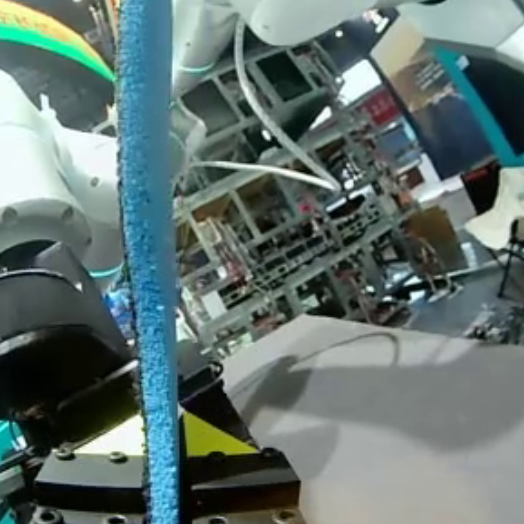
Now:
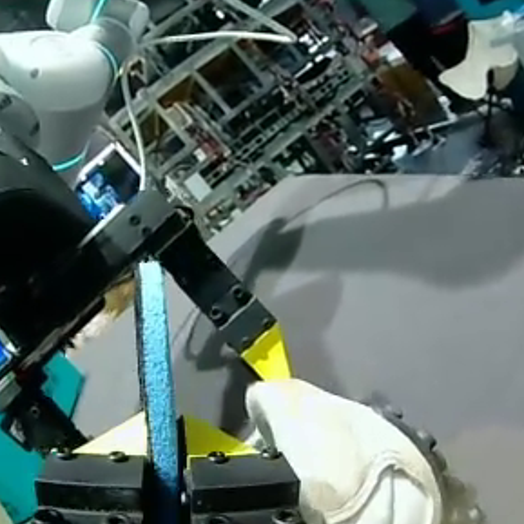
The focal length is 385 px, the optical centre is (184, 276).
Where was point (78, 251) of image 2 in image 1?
[110, 382]
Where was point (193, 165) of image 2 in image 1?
[213, 281]
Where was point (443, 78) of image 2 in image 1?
[469, 225]
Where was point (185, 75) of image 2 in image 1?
[223, 192]
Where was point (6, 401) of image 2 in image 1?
[7, 490]
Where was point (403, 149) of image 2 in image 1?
[420, 294]
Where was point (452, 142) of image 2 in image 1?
[469, 291]
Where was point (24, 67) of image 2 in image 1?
[86, 174]
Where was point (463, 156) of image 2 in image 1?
[477, 306]
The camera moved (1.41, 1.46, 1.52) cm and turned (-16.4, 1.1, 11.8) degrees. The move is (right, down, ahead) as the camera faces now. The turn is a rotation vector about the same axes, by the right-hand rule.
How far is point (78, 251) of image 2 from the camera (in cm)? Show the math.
Same point in image 1: (110, 382)
Lens distortion: small
With the camera's turn undone = (110, 382) rotated by (16.4, -1.1, -11.8) degrees = (117, 283)
Disparity in x = 117 - 78 = 39 px
Pixels from centre = 117 - 184 = -67 px
Depth = (focal length * move right - pixels from centre * move ahead) / disparity = (385 * 1.41 - (-67) * 1.52) / 39 = (542.85 - (-101.84)) / 39 = 644.69 / 39 = 16.5 cm
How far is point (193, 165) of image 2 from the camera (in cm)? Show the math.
Same point in image 1: (213, 281)
Lens distortion: small
With the camera's turn undone = (213, 281) rotated by (16.4, -1.1, -11.8) degrees = (195, 163)
Disparity in x = 195 - 193 = 2 px, too small to triangulate
Depth by eye ≈ 231.8 cm
